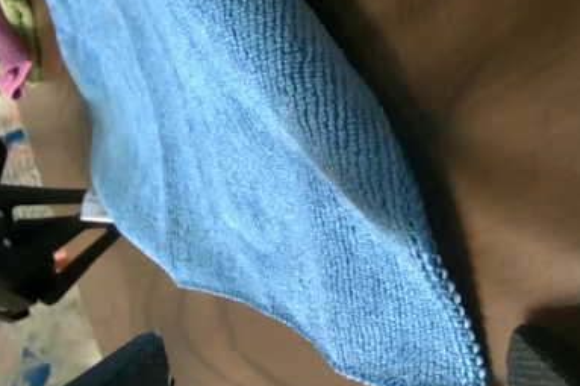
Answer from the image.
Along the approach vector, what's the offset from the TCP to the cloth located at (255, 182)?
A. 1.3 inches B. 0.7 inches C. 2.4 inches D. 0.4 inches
C
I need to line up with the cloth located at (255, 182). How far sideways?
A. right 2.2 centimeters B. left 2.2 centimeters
B
